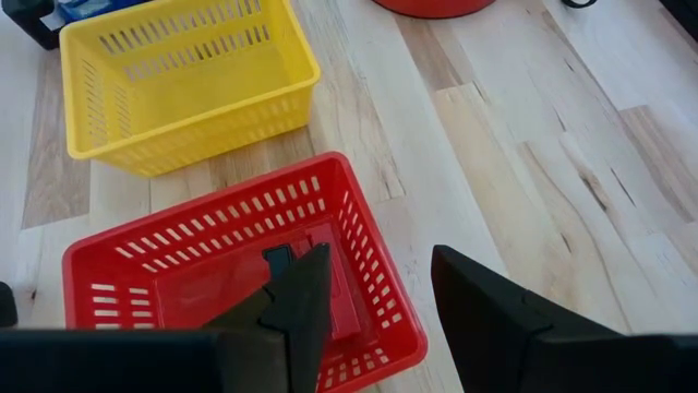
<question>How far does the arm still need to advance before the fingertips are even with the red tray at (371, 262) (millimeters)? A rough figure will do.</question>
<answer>Around 69 mm</answer>
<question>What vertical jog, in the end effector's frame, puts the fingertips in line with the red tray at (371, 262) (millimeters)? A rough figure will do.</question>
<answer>Down: 42 mm</answer>
